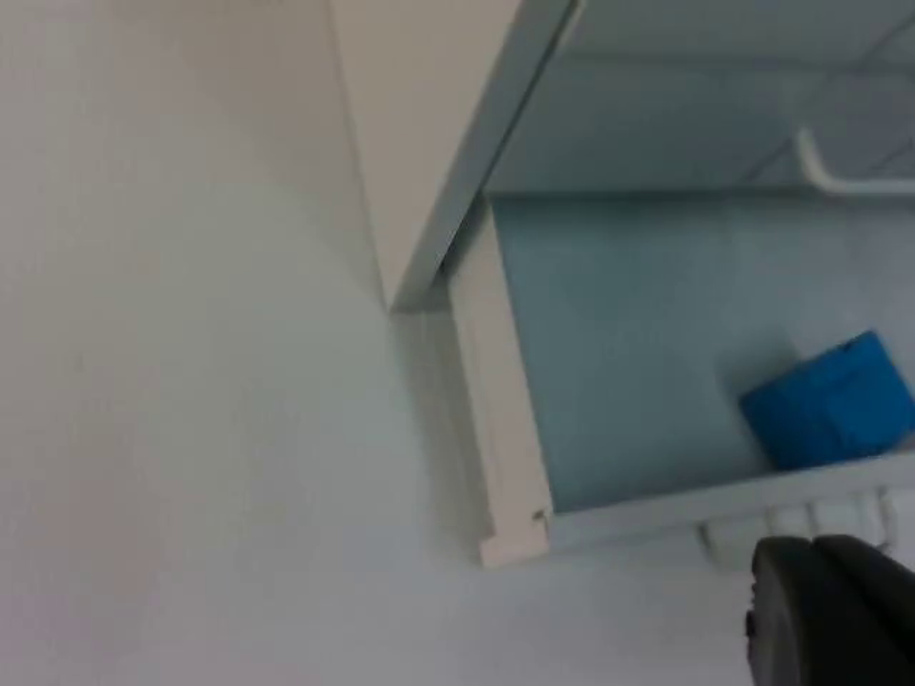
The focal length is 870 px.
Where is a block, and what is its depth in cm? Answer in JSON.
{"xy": [829, 405], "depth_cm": 40.5}
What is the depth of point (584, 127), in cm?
31.4
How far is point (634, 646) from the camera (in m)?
0.389
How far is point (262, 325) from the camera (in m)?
0.398
